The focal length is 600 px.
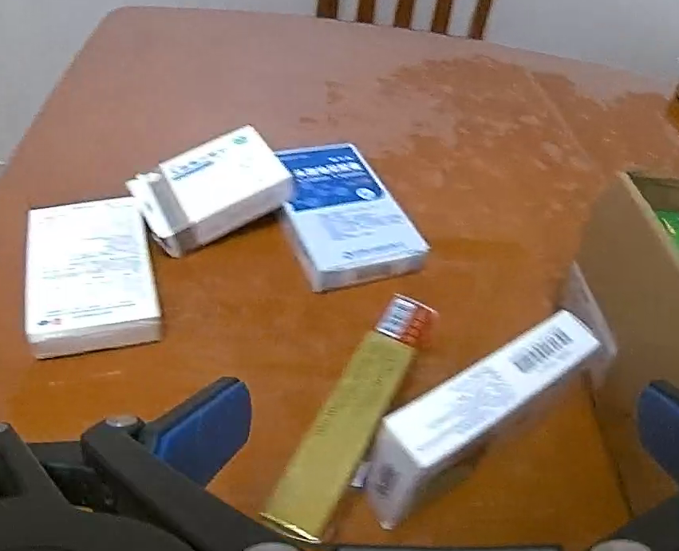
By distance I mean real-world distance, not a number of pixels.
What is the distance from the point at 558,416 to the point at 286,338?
15.2 centimetres

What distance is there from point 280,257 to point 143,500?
28.7 centimetres

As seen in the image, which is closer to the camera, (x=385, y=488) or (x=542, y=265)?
(x=385, y=488)

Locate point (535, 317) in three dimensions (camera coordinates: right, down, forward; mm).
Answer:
(120, 27, 354)

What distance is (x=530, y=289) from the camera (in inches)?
14.61

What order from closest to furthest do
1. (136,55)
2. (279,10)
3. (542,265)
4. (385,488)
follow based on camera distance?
1. (385,488)
2. (542,265)
3. (136,55)
4. (279,10)

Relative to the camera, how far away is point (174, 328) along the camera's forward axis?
311 millimetres

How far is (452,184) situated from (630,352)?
214 millimetres

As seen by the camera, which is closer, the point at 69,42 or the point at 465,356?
the point at 465,356

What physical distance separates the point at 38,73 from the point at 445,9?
962mm

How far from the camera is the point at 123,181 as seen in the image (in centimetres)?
39.2

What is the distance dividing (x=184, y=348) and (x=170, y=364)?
0.01 metres

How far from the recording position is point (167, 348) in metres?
0.30

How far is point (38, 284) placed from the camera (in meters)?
0.29

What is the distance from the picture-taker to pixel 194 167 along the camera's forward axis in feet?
1.20

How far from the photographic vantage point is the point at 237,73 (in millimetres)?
523

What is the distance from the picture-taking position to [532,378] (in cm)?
24.2

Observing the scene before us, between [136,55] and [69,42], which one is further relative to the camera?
[69,42]

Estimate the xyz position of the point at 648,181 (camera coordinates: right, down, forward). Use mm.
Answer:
(171, -52, 298)

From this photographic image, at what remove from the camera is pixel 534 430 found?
29.2cm

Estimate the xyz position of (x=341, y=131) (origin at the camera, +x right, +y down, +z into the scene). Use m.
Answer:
(0.000, -0.115, 0.473)

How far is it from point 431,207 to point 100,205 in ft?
0.74

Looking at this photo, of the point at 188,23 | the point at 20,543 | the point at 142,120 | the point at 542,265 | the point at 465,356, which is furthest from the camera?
the point at 188,23
